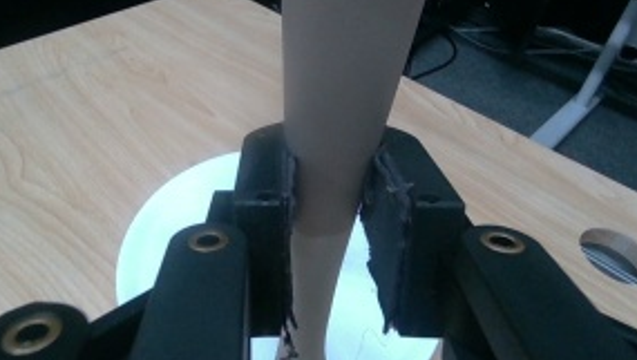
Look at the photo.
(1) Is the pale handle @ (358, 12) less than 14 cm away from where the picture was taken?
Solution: yes
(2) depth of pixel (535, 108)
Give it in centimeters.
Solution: approx. 159 cm
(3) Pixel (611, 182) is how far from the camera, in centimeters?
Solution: approx. 42 cm
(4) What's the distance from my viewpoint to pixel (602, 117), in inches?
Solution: approx. 62 in
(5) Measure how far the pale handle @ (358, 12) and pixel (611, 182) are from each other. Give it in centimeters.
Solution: approx. 43 cm
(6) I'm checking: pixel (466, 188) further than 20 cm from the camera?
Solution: yes
